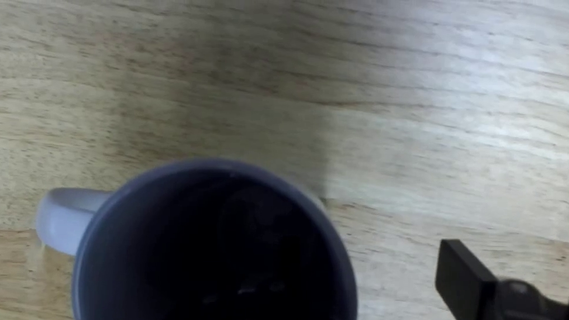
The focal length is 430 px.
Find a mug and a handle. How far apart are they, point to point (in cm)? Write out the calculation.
Mug: at (144, 240), depth ~ 15.8 cm
Handle: at (69, 205), depth ~ 15.2 cm
Offset in the image plane ~ 2.8 cm
Depth offset = 15.8 - 15.2 = 0.6 cm
Distance = sqrt(offset in the image plane**2 + depth offset**2) = sqrt(2.8**2 + 0.6**2) = 2.9 cm
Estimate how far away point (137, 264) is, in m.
0.158
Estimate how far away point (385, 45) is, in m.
0.232
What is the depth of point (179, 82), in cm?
24.3
